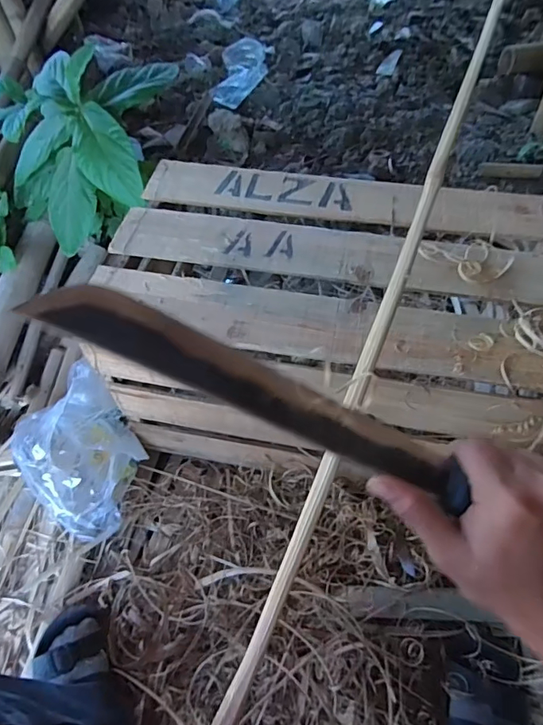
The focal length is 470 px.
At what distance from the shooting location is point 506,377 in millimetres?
503

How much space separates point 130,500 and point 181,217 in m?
0.472

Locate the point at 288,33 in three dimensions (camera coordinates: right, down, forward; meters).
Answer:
(0.064, -1.260, 1.809)

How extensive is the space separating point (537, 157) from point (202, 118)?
949mm

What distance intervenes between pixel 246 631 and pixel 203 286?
0.474 meters

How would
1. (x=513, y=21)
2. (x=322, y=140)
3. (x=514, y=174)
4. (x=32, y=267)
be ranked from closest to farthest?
(x=32, y=267) → (x=514, y=174) → (x=322, y=140) → (x=513, y=21)

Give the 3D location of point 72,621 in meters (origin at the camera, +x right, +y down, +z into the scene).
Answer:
(-0.290, 0.376, 0.662)

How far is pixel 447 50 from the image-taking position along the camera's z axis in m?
1.606

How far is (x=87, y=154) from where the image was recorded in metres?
0.910

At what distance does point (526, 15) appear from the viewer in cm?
178.4

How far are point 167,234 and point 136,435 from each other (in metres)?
0.338

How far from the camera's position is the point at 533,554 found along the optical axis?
0.833 ft

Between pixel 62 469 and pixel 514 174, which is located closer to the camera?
pixel 62 469

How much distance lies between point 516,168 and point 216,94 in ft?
3.125

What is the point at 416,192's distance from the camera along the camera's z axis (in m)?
0.676

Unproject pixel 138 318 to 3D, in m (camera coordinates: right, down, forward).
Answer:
(-0.079, -0.026, 0.273)

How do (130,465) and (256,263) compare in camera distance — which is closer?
(256,263)

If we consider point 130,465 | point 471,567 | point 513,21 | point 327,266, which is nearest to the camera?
point 471,567

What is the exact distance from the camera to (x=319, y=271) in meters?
0.601

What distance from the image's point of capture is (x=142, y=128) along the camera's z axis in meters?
1.525

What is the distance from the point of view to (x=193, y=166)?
73.0 cm

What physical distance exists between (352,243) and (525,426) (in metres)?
0.303

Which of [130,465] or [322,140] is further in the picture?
[322,140]
